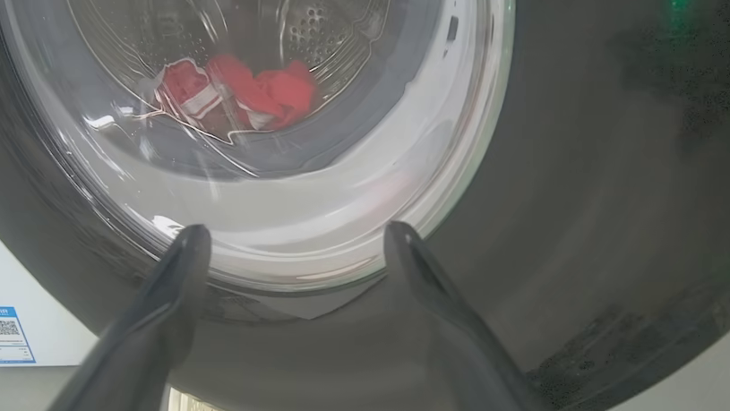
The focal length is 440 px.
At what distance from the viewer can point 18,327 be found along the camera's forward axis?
1.506 ft

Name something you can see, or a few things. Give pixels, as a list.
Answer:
- clothes [252, 94]

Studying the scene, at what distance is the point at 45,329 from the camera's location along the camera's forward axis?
0.470 metres

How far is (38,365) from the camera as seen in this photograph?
0.523 m

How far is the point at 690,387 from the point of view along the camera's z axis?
2.488ft
